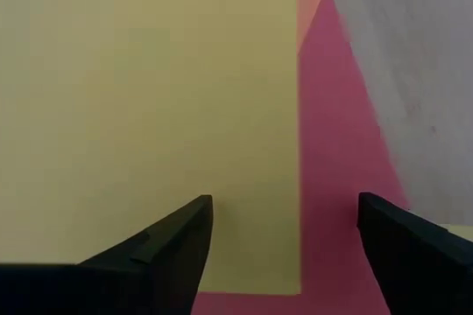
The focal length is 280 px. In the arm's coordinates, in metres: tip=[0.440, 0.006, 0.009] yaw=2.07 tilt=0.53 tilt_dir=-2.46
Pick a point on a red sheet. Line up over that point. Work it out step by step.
Red sheet: pixel (333, 175)
Going straight down, the gripper lands at: (282, 206)
Offset right in the picture ≈ 0.021 m
Offset up in the picture ≈ 0.013 m
Picture right, in the arm's axes = (cos(yaw), sin(yaw)) = (cos(2.07), sin(2.07)) = (-0.479, 0.878)
Picture up, in the arm's axes = (-sin(yaw), cos(yaw)) = (-0.878, -0.479)
Move = offset right × picture right + offset up × picture up = 0.021 × (-0.479, 0.878) + 0.013 × (-0.878, -0.479) = (-0.021, 0.012) m
Goal = tip + move = (0.440, 0.006) + (-0.021, 0.012) = (0.419, 0.018) m
Length of the move = √((-0.021)² + 0.012²) = 0.024 m
Already lined up (within 0.02 m)? 0.024 ≥ 0.02, so no
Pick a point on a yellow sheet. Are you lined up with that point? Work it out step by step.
Yellow sheet: pixel (131, 131)
Going straight down, the gripper lands at: (282, 206)
Offset right in the picture ≈ -0.066 m
Offset up in the picture ≈ 0.033 m
Picture right, in the arm's axes = (cos(yaw), sin(yaw)) = (cos(2.07), sin(2.07)) = (-0.479, 0.878)
Picture up, in the arm's axes = (-sin(yaw), cos(yaw)) = (-0.878, -0.479)
Move = offset right × picture right + offset up × picture up = -0.066 × (-0.479, 0.878) + 0.033 × (-0.878, -0.479) = (0.003, -0.074) m
Goal = tip + move = (0.440, 0.006) + (0.003, -0.074) = (0.443, -0.068) m
Length of the move = √(0.003² + (-0.074)²) = 0.074 m
Lined up (within 0.02 m)? 0.074 ≥ 0.02, so no
